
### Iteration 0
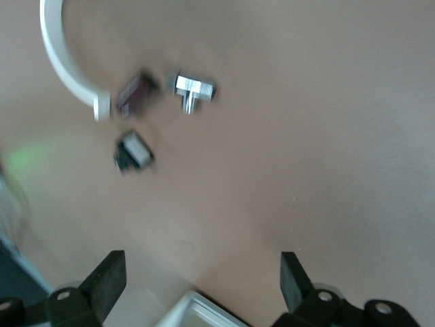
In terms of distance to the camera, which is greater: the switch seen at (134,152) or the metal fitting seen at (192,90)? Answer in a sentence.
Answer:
In terms of distance to the camera, between the switch seen at (134,152) and the metal fitting seen at (192,90) the larger belongs to the switch.
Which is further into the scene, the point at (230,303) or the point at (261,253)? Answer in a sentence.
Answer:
In terms of distance to the camera, between the point at (230,303) and the point at (261,253) the larger belongs to the point at (230,303).
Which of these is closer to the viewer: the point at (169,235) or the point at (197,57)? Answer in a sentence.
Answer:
In the comparison between the point at (169,235) and the point at (197,57), the closer to the camera is the point at (197,57).

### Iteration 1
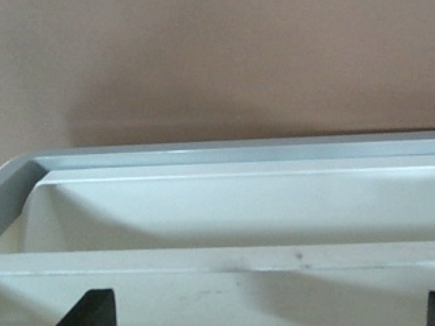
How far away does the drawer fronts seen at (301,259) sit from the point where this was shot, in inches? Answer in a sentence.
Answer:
The depth of the drawer fronts seen at (301,259) is 7.2 in.
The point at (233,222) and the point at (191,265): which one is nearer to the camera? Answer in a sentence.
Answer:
Between the point at (233,222) and the point at (191,265), the one more in the foreground is the point at (191,265).
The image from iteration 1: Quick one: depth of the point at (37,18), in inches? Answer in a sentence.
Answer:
From the lens, the point at (37,18) is about 10.4 in away.

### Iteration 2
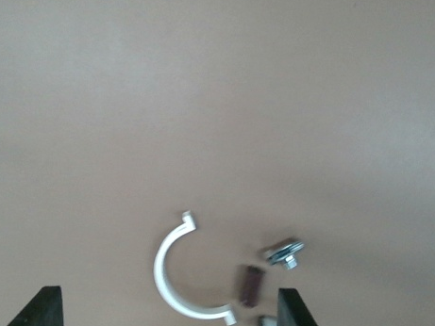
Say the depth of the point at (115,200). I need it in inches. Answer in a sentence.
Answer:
Relative to the camera, the point at (115,200) sits at a depth of 23.4 in.
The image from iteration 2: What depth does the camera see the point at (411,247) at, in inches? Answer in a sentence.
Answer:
From the look of it, the point at (411,247) is 23.7 in from the camera.
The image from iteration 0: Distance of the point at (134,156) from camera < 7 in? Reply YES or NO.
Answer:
NO
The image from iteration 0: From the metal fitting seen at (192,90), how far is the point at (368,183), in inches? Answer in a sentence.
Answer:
A string stretched from the metal fitting seen at (192,90) to the point at (368,183) would measure 9.0 in.
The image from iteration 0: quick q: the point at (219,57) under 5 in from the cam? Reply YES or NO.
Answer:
NO
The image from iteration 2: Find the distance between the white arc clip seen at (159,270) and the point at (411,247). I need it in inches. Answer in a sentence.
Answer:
As the crow flies, the white arc clip seen at (159,270) to the point at (411,247) is 16.1 in.
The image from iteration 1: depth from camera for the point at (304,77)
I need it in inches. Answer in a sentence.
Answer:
The point at (304,77) has a depth from the camera of 9.7 in.
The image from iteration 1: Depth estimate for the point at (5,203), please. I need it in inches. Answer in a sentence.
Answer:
The point at (5,203) appears at a camera distance of 10.1 in.
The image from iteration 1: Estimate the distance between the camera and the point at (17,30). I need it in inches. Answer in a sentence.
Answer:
The point at (17,30) lies at roughly 10.6 in from the camera.
